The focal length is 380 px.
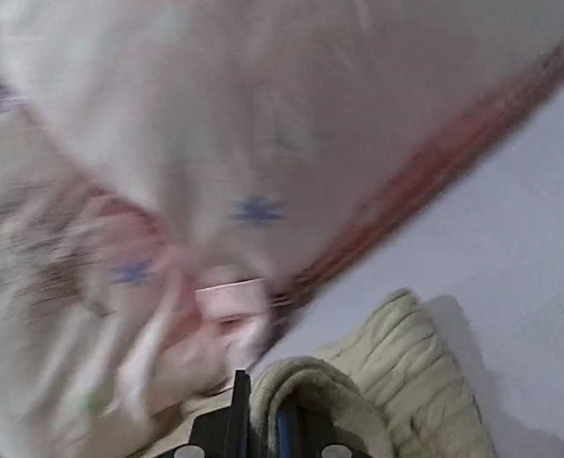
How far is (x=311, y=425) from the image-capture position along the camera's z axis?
0.088 m

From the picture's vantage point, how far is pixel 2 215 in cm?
24.1

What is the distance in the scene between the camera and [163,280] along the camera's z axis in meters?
0.274

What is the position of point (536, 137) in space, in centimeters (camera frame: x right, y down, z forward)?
(13.5, -5.5, 16.6)

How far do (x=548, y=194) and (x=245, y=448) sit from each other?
16.9 cm

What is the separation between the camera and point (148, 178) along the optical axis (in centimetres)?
19.6

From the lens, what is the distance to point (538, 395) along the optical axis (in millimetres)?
110

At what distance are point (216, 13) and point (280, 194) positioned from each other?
9.7 centimetres

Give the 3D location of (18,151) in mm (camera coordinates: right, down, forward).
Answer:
(-207, -72, 245)

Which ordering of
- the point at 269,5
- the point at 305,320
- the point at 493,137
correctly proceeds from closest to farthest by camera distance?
the point at 269,5 < the point at 493,137 < the point at 305,320

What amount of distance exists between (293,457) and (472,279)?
0.422 ft

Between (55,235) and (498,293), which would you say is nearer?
(498,293)

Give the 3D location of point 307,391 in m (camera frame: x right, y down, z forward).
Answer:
(0.008, 0.046, 0.101)

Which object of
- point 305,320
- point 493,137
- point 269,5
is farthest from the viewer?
point 305,320

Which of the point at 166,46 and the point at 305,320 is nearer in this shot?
the point at 166,46

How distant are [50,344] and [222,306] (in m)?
0.162

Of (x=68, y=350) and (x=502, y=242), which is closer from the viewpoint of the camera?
(x=502, y=242)

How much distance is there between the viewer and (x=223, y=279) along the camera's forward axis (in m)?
0.246

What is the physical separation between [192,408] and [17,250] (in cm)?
19.1

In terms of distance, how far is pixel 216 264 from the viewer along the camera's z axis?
0.781 feet

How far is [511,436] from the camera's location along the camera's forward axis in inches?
4.30

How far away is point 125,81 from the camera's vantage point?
16.6 centimetres

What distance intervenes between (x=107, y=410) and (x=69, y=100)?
0.256m
